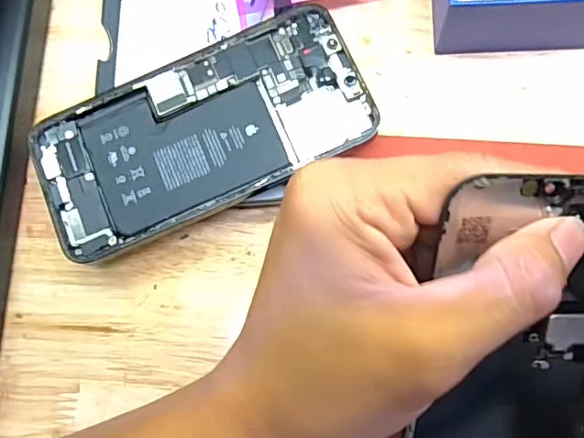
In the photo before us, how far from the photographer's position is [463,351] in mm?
134

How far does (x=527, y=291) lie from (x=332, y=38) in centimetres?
17.1

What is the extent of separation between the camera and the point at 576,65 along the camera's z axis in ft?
0.889

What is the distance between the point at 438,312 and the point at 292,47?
0.173m

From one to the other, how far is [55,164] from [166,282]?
79 millimetres

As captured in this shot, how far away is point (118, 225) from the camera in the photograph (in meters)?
0.252

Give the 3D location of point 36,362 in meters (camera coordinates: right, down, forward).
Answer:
(-0.127, 0.072, 0.265)

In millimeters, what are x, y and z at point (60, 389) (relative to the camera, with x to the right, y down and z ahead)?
(-113, 84, 260)

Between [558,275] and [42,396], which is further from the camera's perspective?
[42,396]

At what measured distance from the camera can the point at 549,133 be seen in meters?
0.262

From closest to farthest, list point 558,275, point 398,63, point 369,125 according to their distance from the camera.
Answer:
point 558,275
point 369,125
point 398,63

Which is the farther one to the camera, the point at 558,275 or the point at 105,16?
the point at 105,16

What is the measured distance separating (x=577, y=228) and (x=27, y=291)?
250 millimetres

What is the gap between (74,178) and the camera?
0.260 meters

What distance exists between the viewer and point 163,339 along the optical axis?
260mm

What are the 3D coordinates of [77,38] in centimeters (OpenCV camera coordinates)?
(-11.8, -9.8, 29.8)

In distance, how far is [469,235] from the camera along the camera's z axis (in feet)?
0.508

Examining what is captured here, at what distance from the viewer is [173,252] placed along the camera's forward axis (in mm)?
271

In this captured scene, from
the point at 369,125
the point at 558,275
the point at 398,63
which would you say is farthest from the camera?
the point at 398,63

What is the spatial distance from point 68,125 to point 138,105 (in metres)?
0.036

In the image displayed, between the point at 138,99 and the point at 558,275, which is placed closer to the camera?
the point at 558,275

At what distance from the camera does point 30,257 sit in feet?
0.908

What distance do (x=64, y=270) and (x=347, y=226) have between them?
18.7 cm
